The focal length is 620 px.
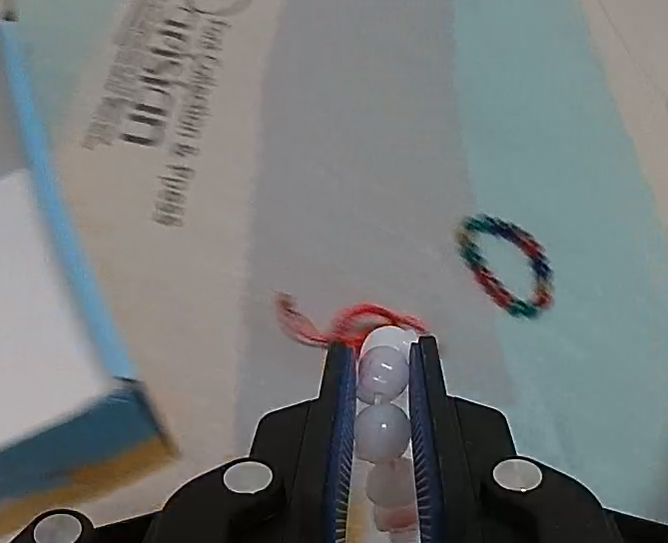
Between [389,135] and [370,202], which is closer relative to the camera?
[370,202]

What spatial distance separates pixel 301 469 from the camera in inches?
3.38

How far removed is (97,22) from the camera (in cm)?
46.7

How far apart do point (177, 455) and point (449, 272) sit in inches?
7.59

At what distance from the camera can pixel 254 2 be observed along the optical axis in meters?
0.493

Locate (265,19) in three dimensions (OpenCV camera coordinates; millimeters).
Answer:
(-60, -209, 481)

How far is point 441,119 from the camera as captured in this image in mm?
440

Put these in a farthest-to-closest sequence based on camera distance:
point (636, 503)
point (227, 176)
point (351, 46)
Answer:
point (351, 46), point (227, 176), point (636, 503)

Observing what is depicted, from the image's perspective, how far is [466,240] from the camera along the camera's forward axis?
1.262ft

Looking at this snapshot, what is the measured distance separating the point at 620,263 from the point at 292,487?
0.367 meters

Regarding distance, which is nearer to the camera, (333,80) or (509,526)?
(509,526)

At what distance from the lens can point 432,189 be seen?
40.5cm

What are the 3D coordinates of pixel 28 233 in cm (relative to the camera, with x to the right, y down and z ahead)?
(-19.5, -2.1, 35.6)

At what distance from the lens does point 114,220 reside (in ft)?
1.210

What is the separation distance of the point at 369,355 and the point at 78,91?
39.2 centimetres

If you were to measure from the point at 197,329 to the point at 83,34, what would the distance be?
0.291 meters

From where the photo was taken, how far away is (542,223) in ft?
1.308
